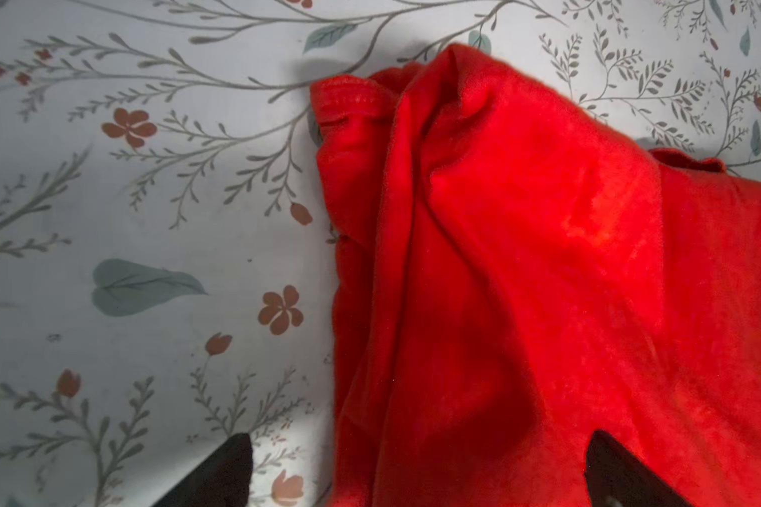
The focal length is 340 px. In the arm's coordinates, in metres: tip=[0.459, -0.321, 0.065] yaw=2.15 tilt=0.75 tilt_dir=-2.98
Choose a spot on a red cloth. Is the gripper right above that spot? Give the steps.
Red cloth: at (575, 287)
Going straight down, the gripper lands at: (394, 434)
Offset right in the picture: about 0.065 m
Offset up in the picture: about 0.046 m
Picture right, in the arm's axes = (cos(yaw), sin(yaw)) = (cos(2.15), sin(2.15)) = (-0.547, 0.837)
Picture up, in the arm's axes = (-sin(yaw), cos(yaw)) = (-0.837, -0.547)
Move = offset right * picture right + offset up * picture up = 0.065 * (-0.547, 0.837) + 0.046 * (-0.837, -0.547) = (-0.074, 0.029) m
Target = tip + move = (0.459, -0.321) + (-0.074, 0.029) = (0.385, -0.292) m
Distance to move = sqrt((-0.074)^2 + 0.029^2) = 0.079 m
Lined up (within 0.02 m)? 0.079 >= 0.02, so no
